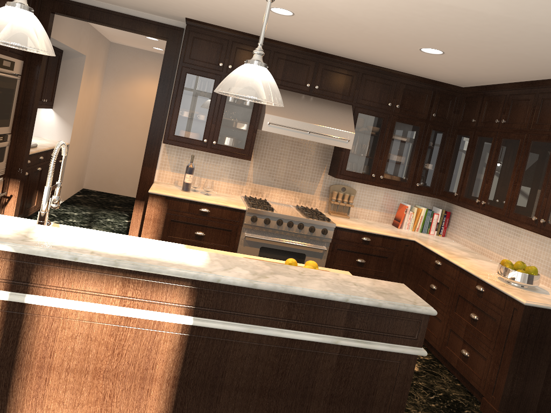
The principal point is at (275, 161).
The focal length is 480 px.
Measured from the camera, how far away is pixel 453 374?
13.2 ft

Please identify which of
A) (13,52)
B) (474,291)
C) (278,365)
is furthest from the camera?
(13,52)

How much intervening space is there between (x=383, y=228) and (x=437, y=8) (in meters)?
2.90

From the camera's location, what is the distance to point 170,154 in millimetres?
5049

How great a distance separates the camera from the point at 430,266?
15.0ft

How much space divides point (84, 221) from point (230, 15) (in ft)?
12.0

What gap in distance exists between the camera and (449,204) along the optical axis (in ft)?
18.3

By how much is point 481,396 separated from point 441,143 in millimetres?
2569

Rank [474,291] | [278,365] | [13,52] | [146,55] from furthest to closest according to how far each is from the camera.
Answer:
[146,55]
[13,52]
[474,291]
[278,365]

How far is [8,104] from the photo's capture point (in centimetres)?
437

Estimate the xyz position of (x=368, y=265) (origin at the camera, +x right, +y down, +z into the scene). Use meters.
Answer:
(0.96, 1.08, 4.91)

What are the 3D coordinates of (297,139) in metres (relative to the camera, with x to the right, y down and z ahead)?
(0.24, -0.25, 5.26)

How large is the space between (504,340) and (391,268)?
160 cm

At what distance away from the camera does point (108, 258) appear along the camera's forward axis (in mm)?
1800

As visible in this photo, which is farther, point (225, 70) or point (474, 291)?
point (225, 70)

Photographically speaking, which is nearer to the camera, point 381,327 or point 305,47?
point 381,327

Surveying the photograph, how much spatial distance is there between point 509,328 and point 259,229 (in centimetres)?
227

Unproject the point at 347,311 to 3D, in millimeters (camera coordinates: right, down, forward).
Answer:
(305, 632, 2000)

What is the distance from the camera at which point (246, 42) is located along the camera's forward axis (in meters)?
4.77

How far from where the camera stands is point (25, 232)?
189cm

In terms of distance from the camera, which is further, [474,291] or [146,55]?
[146,55]

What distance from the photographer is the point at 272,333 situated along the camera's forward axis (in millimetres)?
1925

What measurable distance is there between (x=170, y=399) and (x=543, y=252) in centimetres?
344
